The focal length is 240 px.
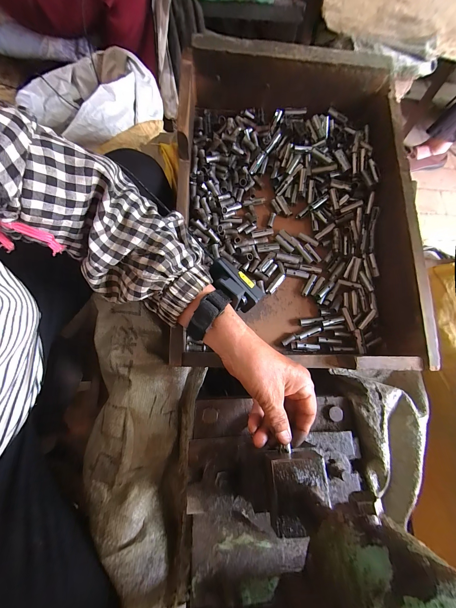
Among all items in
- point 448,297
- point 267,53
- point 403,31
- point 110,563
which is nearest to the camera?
point 110,563

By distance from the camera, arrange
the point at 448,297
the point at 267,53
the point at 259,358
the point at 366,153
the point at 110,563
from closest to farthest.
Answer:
1. the point at 259,358
2. the point at 110,563
3. the point at 267,53
4. the point at 366,153
5. the point at 448,297

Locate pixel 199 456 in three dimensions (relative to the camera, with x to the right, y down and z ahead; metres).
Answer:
(-0.033, 0.179, 0.284)

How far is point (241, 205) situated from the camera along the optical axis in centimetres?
40.8

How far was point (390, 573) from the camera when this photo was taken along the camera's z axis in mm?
97

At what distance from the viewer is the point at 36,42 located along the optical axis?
715 mm

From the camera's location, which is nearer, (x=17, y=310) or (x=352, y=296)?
(x=17, y=310)

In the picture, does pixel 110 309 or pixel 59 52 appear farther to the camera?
pixel 59 52

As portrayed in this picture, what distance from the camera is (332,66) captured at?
363 millimetres

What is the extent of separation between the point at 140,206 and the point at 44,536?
1.242 ft

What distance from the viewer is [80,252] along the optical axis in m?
0.266

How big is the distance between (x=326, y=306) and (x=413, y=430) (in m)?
0.192

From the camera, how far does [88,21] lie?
635 millimetres

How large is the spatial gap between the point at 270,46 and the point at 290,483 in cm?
54.2

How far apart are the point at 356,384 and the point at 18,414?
42.3 centimetres

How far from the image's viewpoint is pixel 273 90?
0.399m

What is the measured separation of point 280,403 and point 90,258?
240 millimetres

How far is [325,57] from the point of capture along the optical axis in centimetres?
35.5

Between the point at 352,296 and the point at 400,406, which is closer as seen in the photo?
the point at 400,406

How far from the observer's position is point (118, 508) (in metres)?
0.296

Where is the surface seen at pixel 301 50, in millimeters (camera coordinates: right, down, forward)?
(106, -365, 349)

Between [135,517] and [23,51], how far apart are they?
122.4 centimetres

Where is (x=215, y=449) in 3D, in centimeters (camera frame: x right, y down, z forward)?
(-1.5, 17.3, 28.8)
